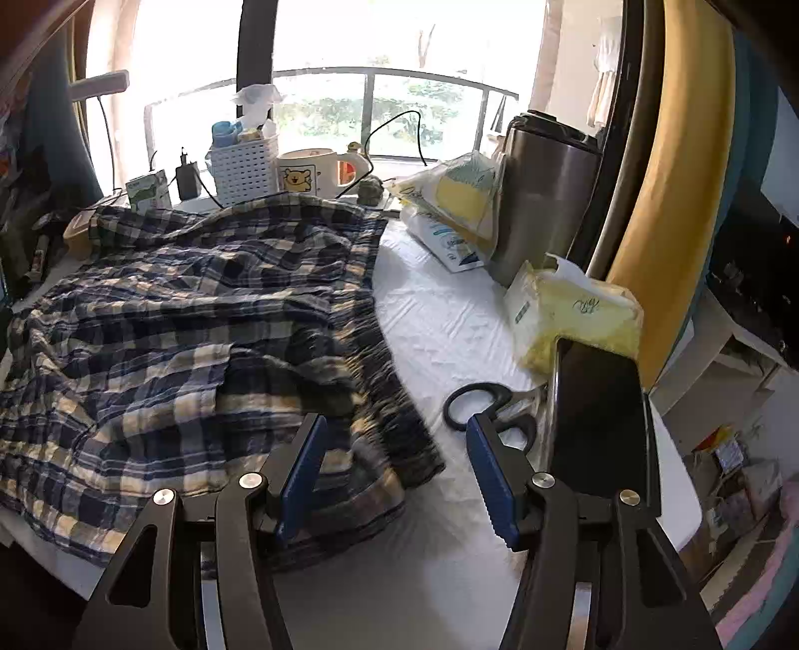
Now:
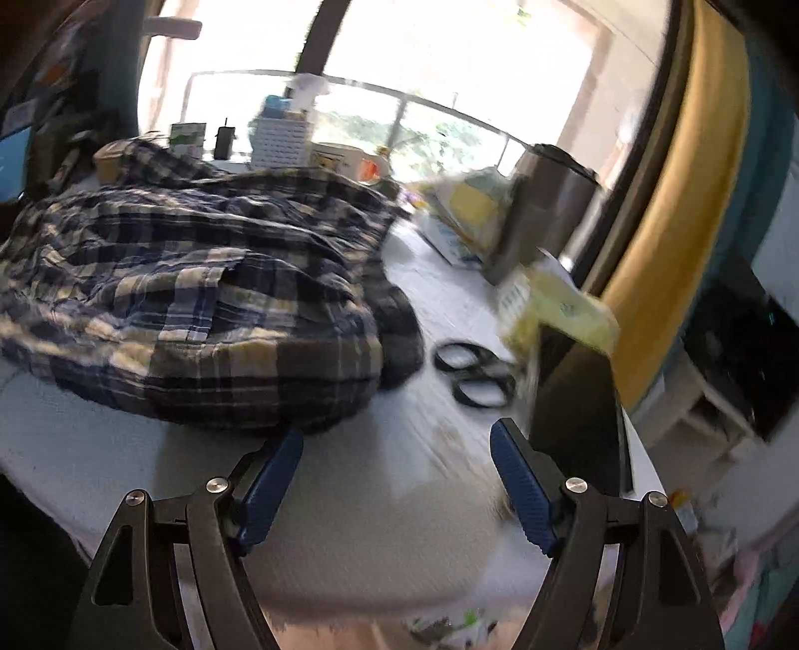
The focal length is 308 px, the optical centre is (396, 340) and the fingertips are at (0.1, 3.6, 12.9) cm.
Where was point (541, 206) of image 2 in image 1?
[538, 192]
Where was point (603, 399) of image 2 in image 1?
[632, 412]
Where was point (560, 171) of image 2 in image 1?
[553, 149]
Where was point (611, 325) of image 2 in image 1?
[637, 314]
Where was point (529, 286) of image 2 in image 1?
[540, 297]
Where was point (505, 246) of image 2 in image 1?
[507, 242]
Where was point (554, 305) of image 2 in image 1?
[570, 307]
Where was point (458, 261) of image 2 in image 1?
[459, 266]
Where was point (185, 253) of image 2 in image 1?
[170, 355]
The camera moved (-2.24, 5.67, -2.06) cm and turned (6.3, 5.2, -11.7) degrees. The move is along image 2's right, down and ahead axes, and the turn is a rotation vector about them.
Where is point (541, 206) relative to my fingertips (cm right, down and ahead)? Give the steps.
In image 1: (538, 192)
Lens distortion: too large to triangulate
Estimated depth ≈ 25.1 cm
Right of the camera ≈ 13.8 cm
Down from the camera ≈ -12.9 cm
Offset = (right, down, depth) - fingertips = (13.8, -12.9, 25.1) - (0.1, 3.6, 12.9) = (13.7, -16.5, 12.2) cm
Between the fingers? no
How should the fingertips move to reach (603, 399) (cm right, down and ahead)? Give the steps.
In image 1: (632, 412)
Lens distortion: too large to triangulate
Estimated depth ≈ 17.5 cm
Right of the camera ≈ 14.3 cm
Down from the camera ≈ 4.0 cm
Offset = (right, down, depth) - fingertips = (14.3, 4.0, 17.5) - (0.1, 3.6, 12.9) = (14.2, 0.4, 4.6) cm
Between the fingers? no
